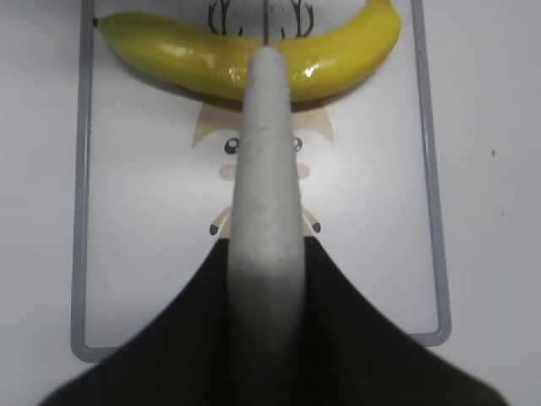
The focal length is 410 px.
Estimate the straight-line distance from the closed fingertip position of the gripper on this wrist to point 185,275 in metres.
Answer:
0.137

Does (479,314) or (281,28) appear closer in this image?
(479,314)

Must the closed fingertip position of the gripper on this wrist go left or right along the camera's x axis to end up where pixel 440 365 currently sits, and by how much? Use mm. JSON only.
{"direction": "right", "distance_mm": 27}

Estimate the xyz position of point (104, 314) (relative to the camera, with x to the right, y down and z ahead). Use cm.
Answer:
(-9.7, 7.3, 24.2)

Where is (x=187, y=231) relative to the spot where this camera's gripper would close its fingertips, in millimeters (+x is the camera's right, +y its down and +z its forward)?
(-50, 1, 128)

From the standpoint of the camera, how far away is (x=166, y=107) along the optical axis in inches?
10.30

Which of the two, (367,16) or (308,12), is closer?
(367,16)

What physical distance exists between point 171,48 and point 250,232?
0.176 m

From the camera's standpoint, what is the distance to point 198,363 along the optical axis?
65mm

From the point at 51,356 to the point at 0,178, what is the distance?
0.111 m

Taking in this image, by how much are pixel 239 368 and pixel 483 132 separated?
24.3cm

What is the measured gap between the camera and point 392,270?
9.80 inches

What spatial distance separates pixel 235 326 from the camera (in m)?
0.090

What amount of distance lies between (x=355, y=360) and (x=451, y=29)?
0.273 m

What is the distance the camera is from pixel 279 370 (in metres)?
0.084

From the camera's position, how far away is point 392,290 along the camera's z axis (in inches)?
9.72

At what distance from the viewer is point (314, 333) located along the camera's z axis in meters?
0.089

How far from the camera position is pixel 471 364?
246 mm

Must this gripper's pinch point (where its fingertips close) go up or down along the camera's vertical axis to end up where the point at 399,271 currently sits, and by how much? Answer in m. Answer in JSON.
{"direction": "down", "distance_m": 0.025}

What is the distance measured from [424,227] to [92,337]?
205mm

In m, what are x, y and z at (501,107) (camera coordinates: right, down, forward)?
(0.149, -0.051, 0.271)

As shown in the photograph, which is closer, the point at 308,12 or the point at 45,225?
the point at 45,225

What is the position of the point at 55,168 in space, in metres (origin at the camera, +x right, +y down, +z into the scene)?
(-0.133, -0.011, 0.257)

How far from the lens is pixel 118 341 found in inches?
9.44

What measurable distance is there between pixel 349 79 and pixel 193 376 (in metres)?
0.212
